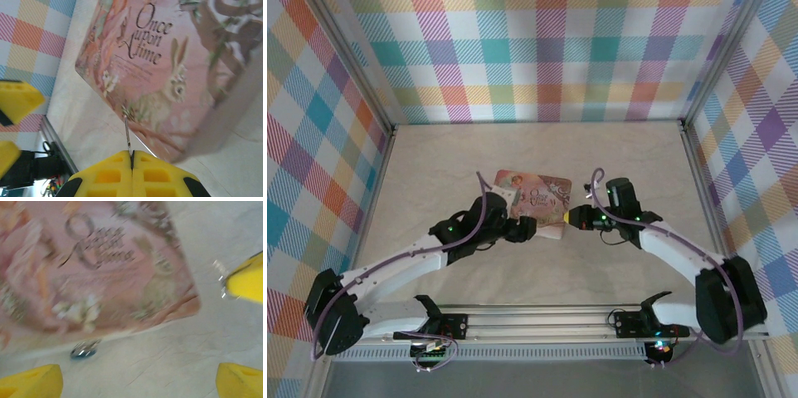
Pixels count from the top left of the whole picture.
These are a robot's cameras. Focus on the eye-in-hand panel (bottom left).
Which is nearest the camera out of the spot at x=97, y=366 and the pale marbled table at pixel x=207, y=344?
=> It's the spot at x=97, y=366.
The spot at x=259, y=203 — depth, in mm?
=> Estimated at 475 mm.
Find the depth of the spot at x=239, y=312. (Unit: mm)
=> The depth is 338 mm.
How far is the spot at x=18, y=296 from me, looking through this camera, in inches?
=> The camera is 6.2 in from the spot at x=18, y=296.
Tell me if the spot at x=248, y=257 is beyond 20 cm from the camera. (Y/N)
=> Y.
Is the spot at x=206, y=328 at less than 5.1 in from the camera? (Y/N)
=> N.
